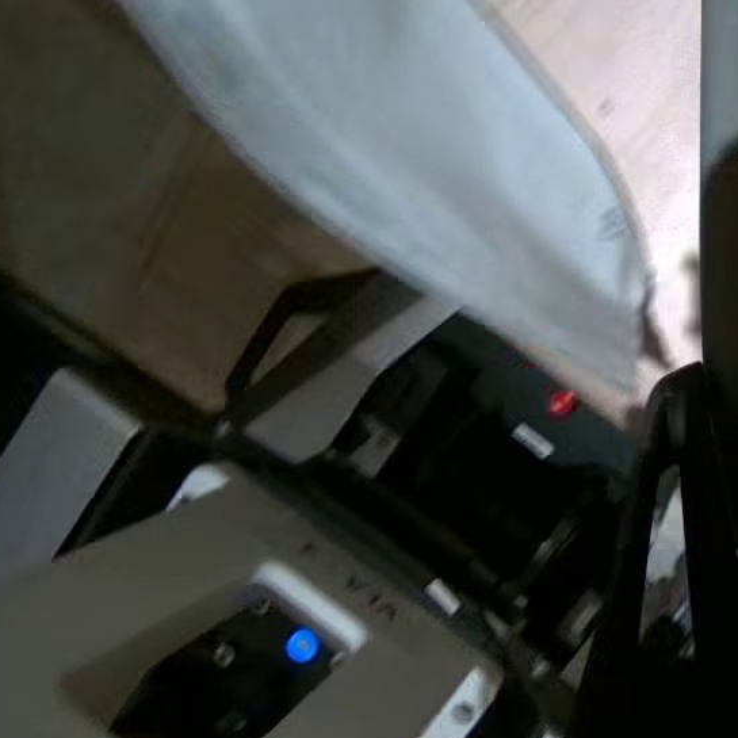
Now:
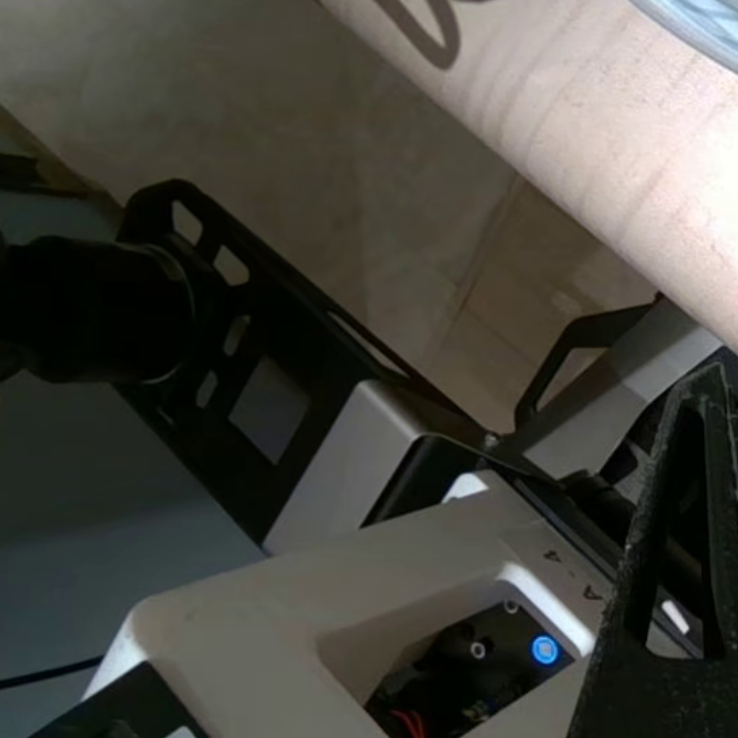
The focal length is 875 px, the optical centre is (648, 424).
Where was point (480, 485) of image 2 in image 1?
[217, 480]
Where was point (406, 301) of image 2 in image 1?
[71, 261]
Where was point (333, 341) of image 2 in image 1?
[14, 325]
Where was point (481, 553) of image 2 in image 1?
[233, 556]
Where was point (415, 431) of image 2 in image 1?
[130, 426]
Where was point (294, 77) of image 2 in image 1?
out of view
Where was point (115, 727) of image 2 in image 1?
out of view
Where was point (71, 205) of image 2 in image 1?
out of view
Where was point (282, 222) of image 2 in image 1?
out of view
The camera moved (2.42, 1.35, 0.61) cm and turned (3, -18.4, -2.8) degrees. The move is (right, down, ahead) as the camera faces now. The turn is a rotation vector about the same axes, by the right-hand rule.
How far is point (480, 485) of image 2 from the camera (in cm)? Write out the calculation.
Same point in image 1: (217, 480)
Lens distortion: small
Without the rotation = (217, 480) rotated by (-3, 18.4, 2.8) degrees = (524, 506)
Disparity in x = 524 − 480 = 44 px
Pixels from centre = 524 − 648 = -124 px
Depth = (focal length × move right − pixels from centre × move ahead) ÷ disparity = (875 × 2.42 − (-124) × 0.61) ÷ 44 = (2117.5 − (-75.64)) ÷ 44 = 2193.14 ÷ 44 = 49.8 cm
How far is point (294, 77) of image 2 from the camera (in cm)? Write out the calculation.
Same point in image 1: out of view, so can't triangulate
Estimated depth ≈ 141.8 cm
